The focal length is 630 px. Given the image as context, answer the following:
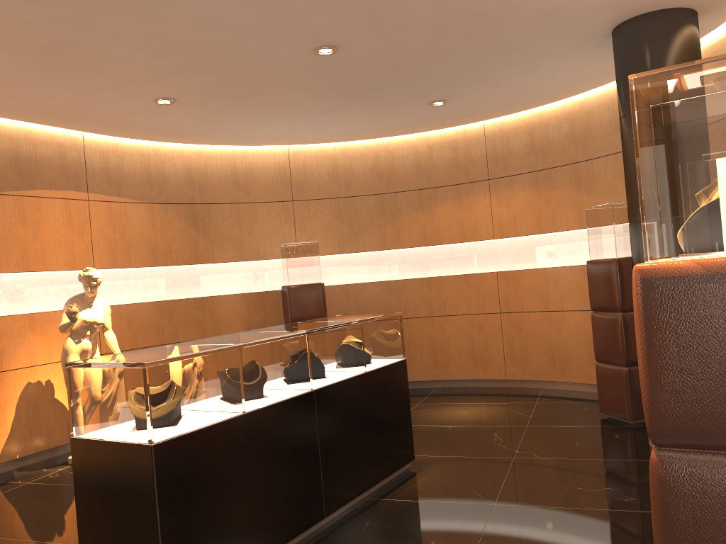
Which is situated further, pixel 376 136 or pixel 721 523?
pixel 376 136

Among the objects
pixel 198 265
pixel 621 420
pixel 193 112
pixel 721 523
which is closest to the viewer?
pixel 721 523

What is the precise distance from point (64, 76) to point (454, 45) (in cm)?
310

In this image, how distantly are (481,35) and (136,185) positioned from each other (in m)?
4.33

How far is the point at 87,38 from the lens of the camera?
4295 mm

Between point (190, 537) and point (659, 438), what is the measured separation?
87.9 inches

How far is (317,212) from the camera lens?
829 centimetres

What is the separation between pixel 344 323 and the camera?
14.0 feet

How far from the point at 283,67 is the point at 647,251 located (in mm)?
4151

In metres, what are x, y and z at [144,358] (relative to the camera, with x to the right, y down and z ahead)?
(-1.06, 0.42, 3.05)

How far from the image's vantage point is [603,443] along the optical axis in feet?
16.9

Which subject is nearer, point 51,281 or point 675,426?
point 675,426

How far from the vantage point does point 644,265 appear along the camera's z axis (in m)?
1.65

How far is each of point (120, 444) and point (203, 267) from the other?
4947 mm

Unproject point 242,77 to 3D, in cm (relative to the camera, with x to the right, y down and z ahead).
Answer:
(-103, -166, 537)

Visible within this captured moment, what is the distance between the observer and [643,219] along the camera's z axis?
65.6 inches

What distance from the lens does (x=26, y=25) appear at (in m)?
4.01

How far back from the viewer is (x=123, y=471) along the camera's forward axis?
2939mm

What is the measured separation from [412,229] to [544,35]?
11.8ft

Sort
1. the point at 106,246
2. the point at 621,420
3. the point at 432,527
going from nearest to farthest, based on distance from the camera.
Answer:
the point at 432,527
the point at 621,420
the point at 106,246

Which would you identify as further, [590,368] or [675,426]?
[590,368]

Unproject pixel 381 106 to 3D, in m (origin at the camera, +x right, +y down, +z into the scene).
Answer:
(0.20, -1.76, 6.67)

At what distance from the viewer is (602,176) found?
268 inches
